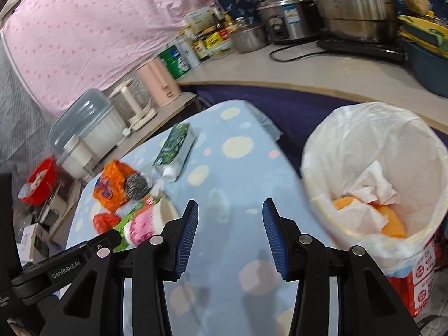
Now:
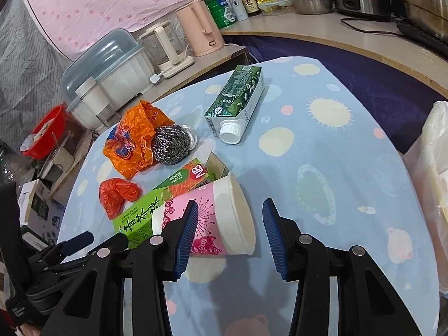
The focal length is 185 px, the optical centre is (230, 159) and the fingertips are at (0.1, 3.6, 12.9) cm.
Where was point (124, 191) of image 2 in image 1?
[110, 219]
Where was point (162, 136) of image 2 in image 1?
[129, 181]
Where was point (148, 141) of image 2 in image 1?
[121, 185]
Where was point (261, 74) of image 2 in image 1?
[189, 128]
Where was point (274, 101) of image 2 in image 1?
[201, 146]
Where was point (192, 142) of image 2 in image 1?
[149, 183]
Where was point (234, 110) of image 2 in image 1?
[169, 159]
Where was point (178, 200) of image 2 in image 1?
[138, 220]
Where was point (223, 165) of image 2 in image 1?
[165, 195]
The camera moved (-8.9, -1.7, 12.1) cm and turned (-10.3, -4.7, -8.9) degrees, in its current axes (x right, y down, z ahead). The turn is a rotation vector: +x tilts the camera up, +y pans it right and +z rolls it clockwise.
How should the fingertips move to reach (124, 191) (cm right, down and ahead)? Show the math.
Same point in image 1: (110, 219)
Lens distortion: too large to triangulate
Estimated depth ≈ 23.7 cm
Right of the camera ≈ -15.6 cm
Down from the camera ≈ 4.6 cm
From the fingertips = (right, down, depth) - fingertips = (-15.6, 4.6, 23.7) - (0.1, 3.6, 12.9) = (-15.7, 1.0, 10.8) cm
Would closing now pinch that exact spot? no
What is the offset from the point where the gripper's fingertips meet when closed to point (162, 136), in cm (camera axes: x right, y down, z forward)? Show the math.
Same point in image 1: (129, 181)
Lens distortion: too large to triangulate
Estimated depth ≈ 23.9 cm
Right of the camera ≈ -9.3 cm
Down from the camera ≈ -3.2 cm
From the fingertips = (right, down, depth) - fingertips = (-9.3, -3.2, 23.9) - (0.1, 3.6, 12.9) = (-9.4, -6.8, 11.0) cm
Would closing now pinch that exact spot? no
